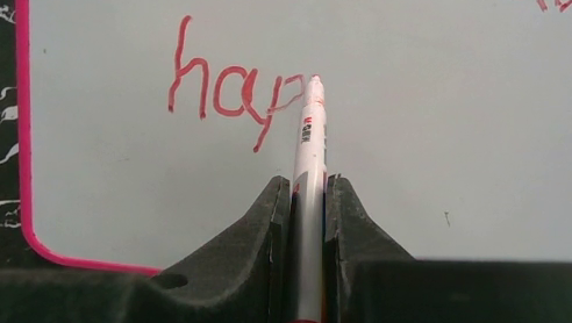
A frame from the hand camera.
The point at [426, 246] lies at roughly 29.9 centimetres from the camera.
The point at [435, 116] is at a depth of 26.0 centimetres.
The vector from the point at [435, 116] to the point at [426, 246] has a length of 8.4 centimetres.
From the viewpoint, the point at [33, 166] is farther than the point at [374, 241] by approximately 18.0 centimetres.
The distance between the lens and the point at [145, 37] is 24.4 centimetres.
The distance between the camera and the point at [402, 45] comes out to 24.3 centimetres.
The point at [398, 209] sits 28.7 centimetres from the camera.
